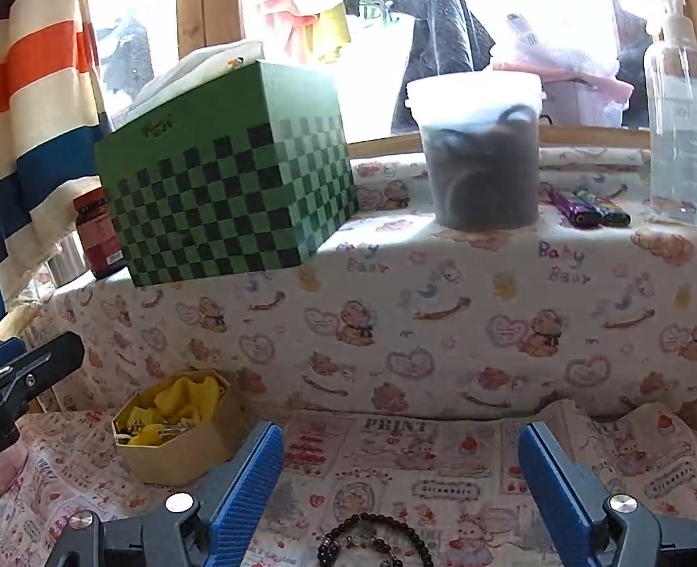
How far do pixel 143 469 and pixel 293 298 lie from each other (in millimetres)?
190

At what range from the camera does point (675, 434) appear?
174 millimetres

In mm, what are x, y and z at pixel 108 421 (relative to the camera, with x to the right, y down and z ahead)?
(-291, 149, 360)

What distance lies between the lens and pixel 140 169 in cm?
24.4

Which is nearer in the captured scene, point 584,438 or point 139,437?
point 584,438

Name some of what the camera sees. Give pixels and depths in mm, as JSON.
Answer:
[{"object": "lidded tub", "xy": [480, 157], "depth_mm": 220}, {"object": "spray bottle", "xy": [686, 113], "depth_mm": 171}, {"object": "box", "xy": [181, 446], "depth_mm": 251}]

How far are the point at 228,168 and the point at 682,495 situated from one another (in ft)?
1.171

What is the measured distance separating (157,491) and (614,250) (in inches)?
14.97

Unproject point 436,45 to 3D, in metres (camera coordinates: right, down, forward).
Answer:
(0.124, -0.385, 0.509)

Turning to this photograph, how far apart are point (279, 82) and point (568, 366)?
274mm

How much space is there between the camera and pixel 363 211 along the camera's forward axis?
1.123ft

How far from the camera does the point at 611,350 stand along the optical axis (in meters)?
0.217

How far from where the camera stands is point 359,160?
14.00 inches

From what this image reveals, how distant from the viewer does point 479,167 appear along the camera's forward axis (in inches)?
8.82

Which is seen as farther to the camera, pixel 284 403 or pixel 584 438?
pixel 284 403

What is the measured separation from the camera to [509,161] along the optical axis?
21.8 centimetres

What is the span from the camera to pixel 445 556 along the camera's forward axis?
16.8cm

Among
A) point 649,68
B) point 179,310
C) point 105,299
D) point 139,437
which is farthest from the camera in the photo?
point 105,299
